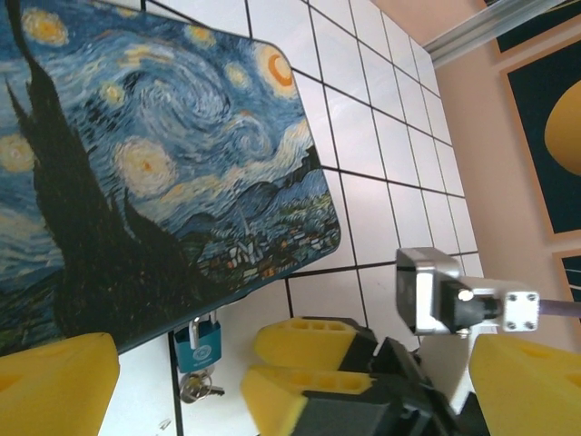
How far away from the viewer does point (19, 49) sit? 0.114 metres or so.
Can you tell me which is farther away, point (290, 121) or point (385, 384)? Point (290, 121), by depth.
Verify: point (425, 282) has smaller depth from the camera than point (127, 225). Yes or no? no
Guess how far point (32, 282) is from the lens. Looks like 0.103 metres.
